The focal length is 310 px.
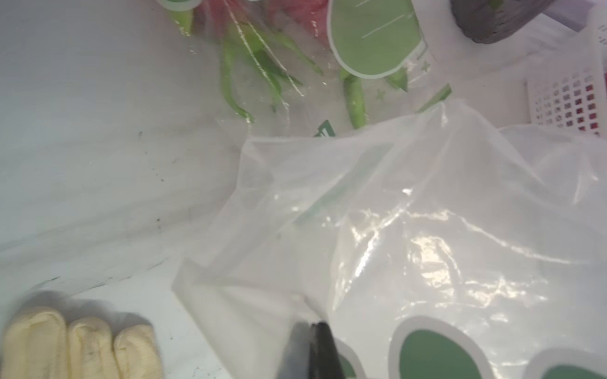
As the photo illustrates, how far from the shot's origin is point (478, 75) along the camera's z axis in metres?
0.406

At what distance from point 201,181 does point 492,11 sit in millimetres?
385

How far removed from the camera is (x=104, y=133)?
0.257 meters

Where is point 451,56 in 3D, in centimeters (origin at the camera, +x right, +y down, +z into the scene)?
(19.3, -16.3, 39.2)

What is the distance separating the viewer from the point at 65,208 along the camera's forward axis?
0.245m

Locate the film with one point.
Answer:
(431,228)

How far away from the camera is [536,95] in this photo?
16.42 inches

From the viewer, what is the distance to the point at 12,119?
0.780 ft

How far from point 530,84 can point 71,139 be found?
54.3 cm

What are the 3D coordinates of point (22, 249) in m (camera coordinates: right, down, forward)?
(-0.200, 0.039, 0.236)

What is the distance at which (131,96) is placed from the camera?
265 mm

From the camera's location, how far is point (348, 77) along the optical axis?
315mm

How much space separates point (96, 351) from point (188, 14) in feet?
0.758

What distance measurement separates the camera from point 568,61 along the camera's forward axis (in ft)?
1.201

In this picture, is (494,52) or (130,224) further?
(494,52)

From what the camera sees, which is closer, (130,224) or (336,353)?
(336,353)

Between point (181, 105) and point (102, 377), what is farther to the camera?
point (181, 105)

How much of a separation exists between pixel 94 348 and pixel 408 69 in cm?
34.4
